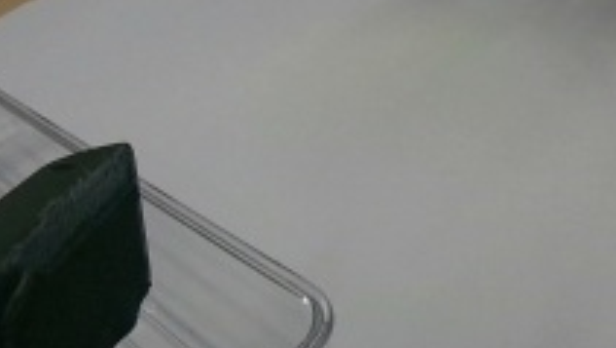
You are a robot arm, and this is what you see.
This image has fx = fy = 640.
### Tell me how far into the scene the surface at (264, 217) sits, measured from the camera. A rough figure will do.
Depth: 243 mm.

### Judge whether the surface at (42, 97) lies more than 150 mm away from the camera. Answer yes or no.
yes

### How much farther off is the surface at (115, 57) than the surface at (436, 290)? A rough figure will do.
Estimated 167 mm.

